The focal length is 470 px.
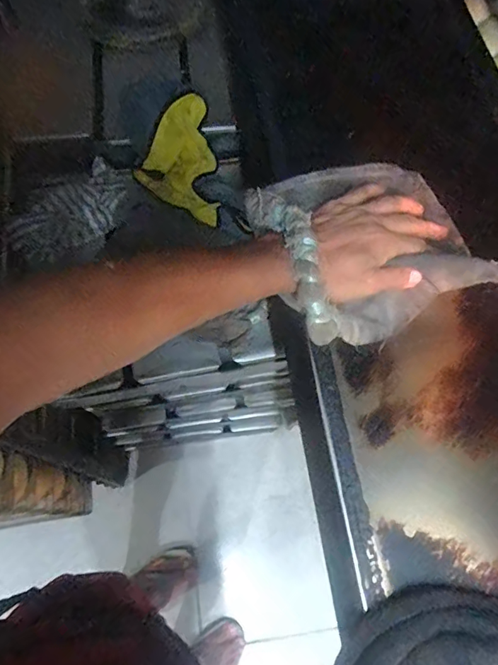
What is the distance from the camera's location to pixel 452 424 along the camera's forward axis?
1.292 feet

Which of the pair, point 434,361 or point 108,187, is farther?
point 108,187

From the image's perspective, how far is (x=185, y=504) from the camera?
1.30m

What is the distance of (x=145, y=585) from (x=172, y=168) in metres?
0.98

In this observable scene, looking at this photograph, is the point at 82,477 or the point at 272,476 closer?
the point at 82,477

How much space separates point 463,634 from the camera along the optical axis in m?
0.32

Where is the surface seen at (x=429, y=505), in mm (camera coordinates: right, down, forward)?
(143, 137, 368)

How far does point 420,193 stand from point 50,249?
54.9cm

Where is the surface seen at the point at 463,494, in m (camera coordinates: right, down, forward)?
(0.172, 0.130, 0.373)

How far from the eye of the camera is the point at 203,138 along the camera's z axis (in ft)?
2.52

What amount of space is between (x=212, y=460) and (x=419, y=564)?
1.00 meters

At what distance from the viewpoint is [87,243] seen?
2.637ft

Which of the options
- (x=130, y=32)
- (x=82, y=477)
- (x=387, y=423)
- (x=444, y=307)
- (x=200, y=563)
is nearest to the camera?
(x=387, y=423)

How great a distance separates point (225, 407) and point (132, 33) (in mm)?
698

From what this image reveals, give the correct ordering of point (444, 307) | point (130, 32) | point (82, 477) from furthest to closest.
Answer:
1. point (82, 477)
2. point (130, 32)
3. point (444, 307)

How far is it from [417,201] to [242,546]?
1.10 m

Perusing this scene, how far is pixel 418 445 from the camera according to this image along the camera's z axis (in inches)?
15.20

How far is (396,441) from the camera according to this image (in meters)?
0.39

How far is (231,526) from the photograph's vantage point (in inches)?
50.87

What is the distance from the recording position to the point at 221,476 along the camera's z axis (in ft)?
4.29

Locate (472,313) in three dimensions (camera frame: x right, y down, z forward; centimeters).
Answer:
(21.0, -1.7, 43.7)

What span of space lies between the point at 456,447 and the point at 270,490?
0.99 m
